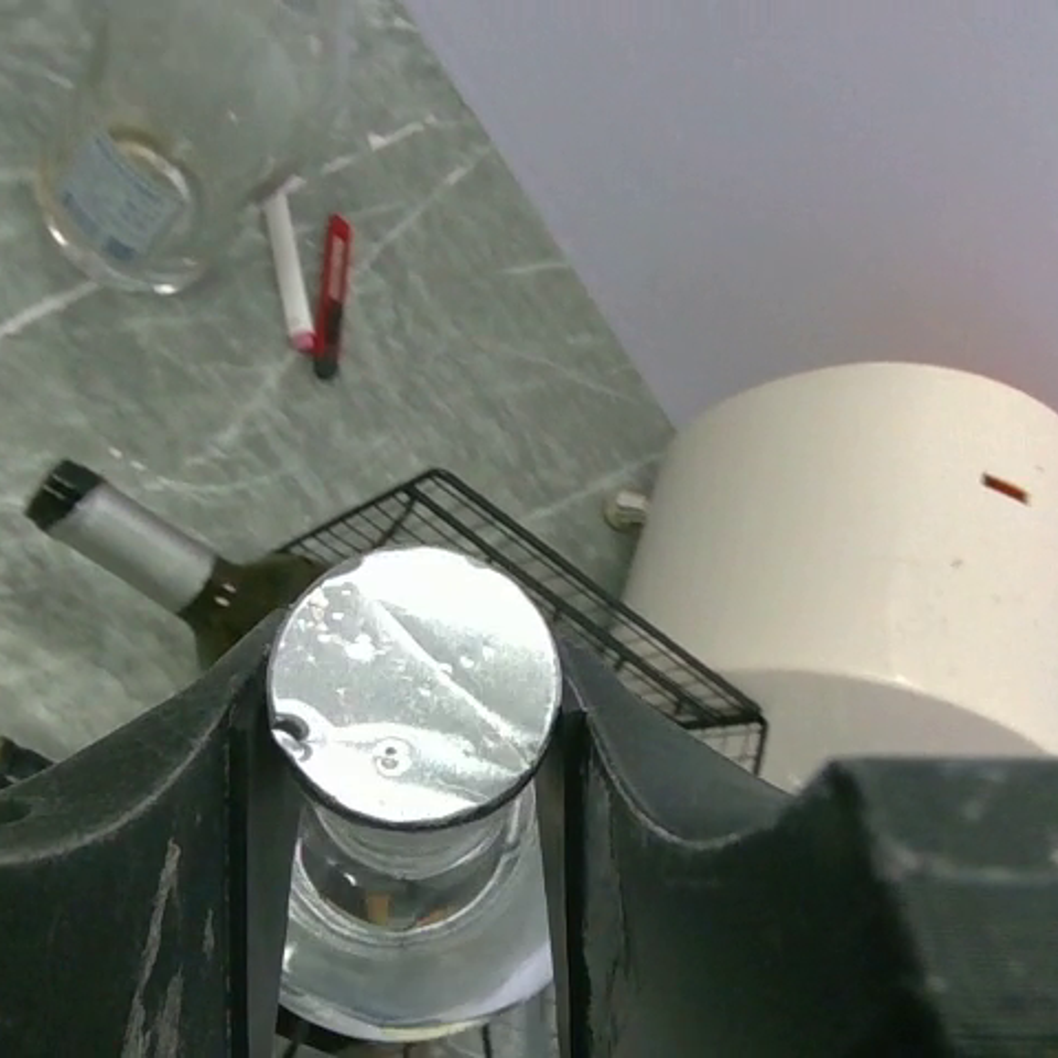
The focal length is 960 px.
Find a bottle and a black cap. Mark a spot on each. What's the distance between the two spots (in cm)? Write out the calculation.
Bottle: pixel (217, 594), depth ≈ 37.5 cm
Black cap: pixel (73, 479), depth ≈ 35.4 cm
Difference across the image ≈ 6.5 cm
Depth difference = 37.5 - 35.4 = 2.1 cm
Straight-line distance = √(difference across the image² + depth difference²) = √(6.5² + 2.1²) = 6.8 cm
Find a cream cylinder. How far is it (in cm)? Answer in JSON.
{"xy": [878, 567], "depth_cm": 39.4}
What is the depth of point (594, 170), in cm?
60.5
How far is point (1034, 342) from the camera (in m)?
0.513
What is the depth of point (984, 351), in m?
0.531
